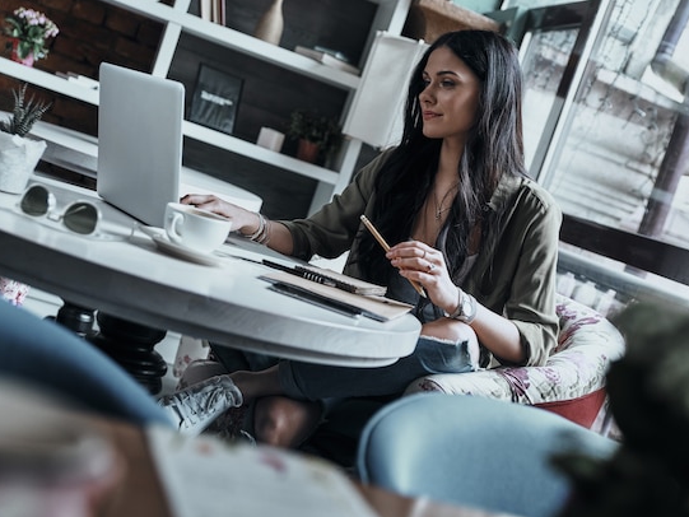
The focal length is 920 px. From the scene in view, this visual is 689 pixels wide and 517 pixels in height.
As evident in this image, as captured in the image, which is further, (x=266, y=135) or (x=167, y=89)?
(x=266, y=135)

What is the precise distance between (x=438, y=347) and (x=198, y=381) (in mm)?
663

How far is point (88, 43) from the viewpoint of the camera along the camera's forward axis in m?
4.01

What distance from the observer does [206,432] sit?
7.87 feet

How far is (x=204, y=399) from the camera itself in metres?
1.87

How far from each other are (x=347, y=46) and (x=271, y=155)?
2.27 ft

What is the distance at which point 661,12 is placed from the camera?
118 inches

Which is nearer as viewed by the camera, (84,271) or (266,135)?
(84,271)

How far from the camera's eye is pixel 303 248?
7.90 feet

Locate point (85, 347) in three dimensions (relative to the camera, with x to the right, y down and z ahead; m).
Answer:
(-0.24, 0.08, 0.87)

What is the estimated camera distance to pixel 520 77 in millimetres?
2423

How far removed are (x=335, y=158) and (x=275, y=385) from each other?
218 centimetres

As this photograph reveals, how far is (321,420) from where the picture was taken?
1992 millimetres

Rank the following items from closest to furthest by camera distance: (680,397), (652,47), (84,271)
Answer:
1. (680,397)
2. (84,271)
3. (652,47)

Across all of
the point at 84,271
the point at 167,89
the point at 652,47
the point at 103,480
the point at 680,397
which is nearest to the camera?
the point at 103,480

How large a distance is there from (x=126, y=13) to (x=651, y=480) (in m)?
3.92

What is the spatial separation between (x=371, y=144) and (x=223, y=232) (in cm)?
227

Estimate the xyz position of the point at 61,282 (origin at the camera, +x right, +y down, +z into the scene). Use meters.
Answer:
(-0.35, 0.03, 1.15)

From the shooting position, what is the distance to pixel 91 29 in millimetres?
4008

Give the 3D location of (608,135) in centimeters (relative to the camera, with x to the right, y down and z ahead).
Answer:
(91, -43, 317)

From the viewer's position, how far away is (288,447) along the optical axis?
77.3 inches

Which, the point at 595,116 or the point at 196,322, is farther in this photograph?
the point at 595,116

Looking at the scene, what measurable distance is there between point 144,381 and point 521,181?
3.43 ft
